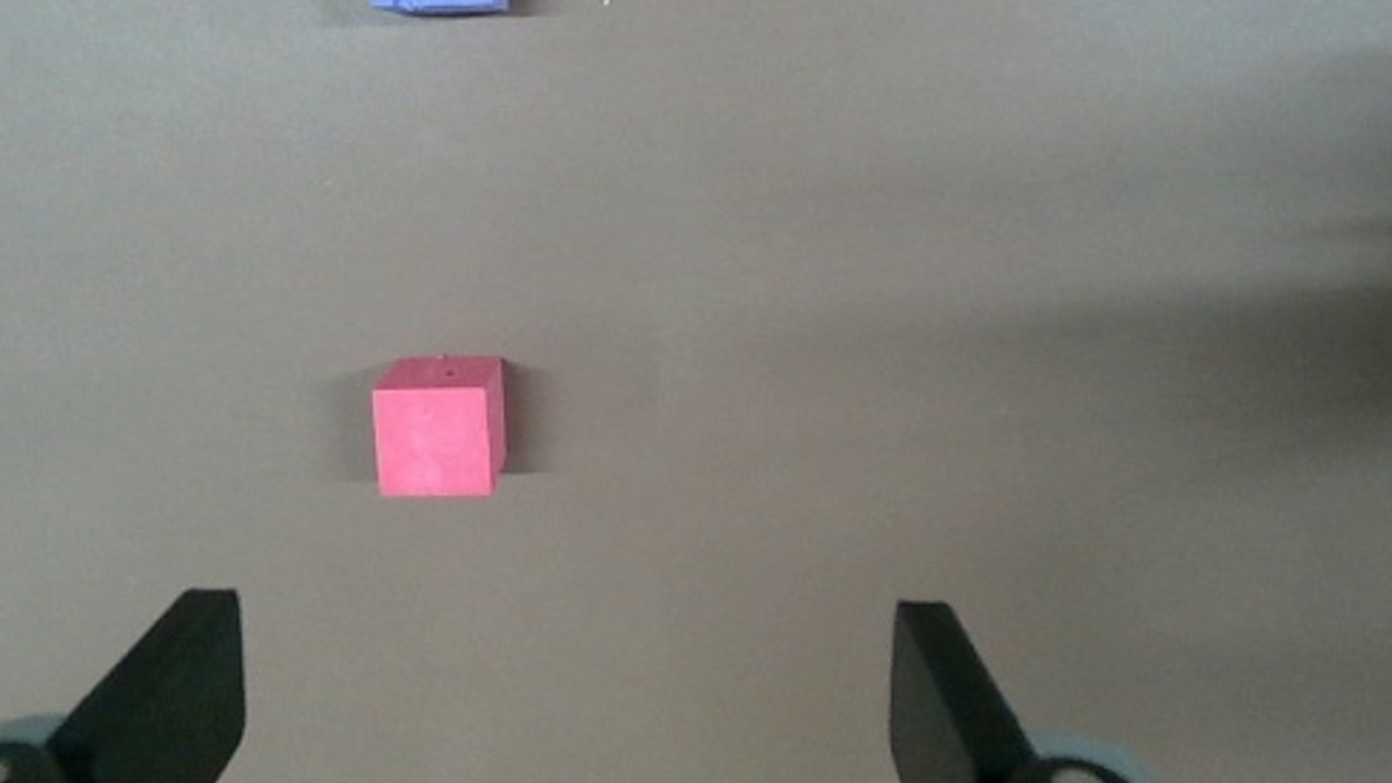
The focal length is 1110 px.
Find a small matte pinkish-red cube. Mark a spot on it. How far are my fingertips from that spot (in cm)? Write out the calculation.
Where the fingertips would meet: at (568, 663), depth ≈ 16.4 cm
Small matte pinkish-red cube: at (442, 445), depth ≈ 57.6 cm
Ahead = object depth − fingertip depth = 57.6 − 16.4 = 41.2 cm
Right of the fingertips ≈ -9.2 cm
Down from the fingertips ≈ 4.2 cm
Total distance = √(ahead² + right² + down²) = √(41.2² + (-9.2)² + 4.2²) = 42.4 cm
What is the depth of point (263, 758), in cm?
67.2
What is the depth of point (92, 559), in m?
0.65
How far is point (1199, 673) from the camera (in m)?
0.66
